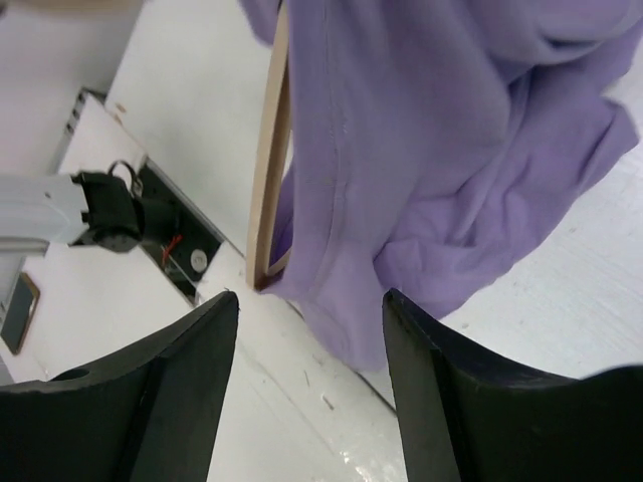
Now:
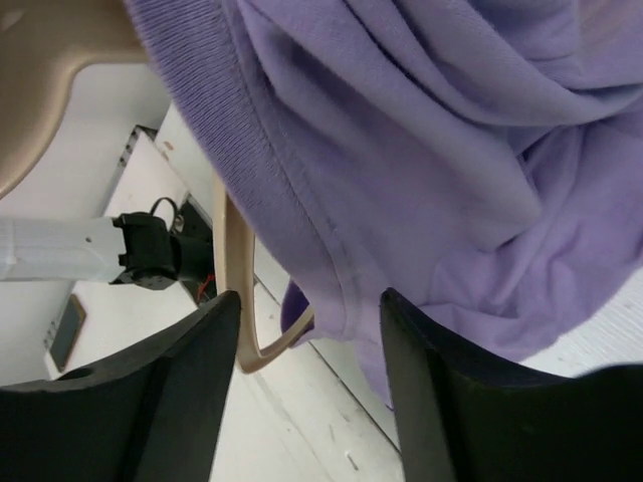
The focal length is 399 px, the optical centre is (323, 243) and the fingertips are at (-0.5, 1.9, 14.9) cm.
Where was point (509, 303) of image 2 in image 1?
[469, 235]
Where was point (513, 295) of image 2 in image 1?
[472, 228]
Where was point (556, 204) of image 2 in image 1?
[510, 137]
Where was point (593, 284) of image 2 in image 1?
[542, 211]
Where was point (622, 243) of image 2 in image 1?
[566, 172]
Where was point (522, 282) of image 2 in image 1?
[480, 215]
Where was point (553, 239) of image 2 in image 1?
[506, 173]
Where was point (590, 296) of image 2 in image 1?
[540, 222]
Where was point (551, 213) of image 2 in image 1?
[505, 147]
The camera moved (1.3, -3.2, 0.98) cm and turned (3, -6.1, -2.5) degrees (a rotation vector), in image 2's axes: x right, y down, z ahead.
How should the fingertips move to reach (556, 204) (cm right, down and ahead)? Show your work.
Same point in image 1: (510, 137)
Lens distortion: small
With the camera's turn undone = (510, 137) rotated by (-3, 6.1, 2.5) degrees = (566, 163)
Parallax in y = 163 − 204 = -41 px
Pixels from centre = 163 − 243 = -80 px
Depth = (focal length × move down − pixels from centre × move ahead) / parallax = (399 × (-3.2) − (-80) × 0.98) / (-41) = (-1276.8 − (-78.4)) / (-41) = -1198.4 / (-41) = 29.2 cm
Right of the camera ≈ 17.2 cm
Down from the camera ≈ -2.9 cm
From the fingertips = (right, down, depth) − fingertips = (17.2, -2.9, 29.2) − (-0.5, 1.9, 14.9) = (17.7, -4.8, 14.3) cm
If I closed now, would that point be between the fingertips? no
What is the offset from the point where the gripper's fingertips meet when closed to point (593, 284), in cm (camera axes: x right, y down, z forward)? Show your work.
Same point in image 1: (542, 211)
Lens distortion: small
With the camera's turn undone = (542, 211) rotated by (-3, 6.1, 2.5) degrees = (601, 242)
Parallax in y = 242 − 284 = -42 px
Pixels from centre = 242 − 243 = -1 px
Depth = (focal length × move down − pixels from centre × move ahead) / parallax = (399 × (-3.2) − (-1) × 0.98) / (-42) = (-1276.8 − (-0.98)) / (-42) = -1275.82 / (-42) = 30.4 cm
Right of the camera ≈ 20.9 cm
Down from the camera ≈ 3.2 cm
From the fingertips = (right, down, depth) − fingertips = (20.9, 3.2, 30.4) − (-0.5, 1.9, 14.9) = (21.4, 1.3, 15.5) cm
If I closed now, would that point be between the fingertips? no
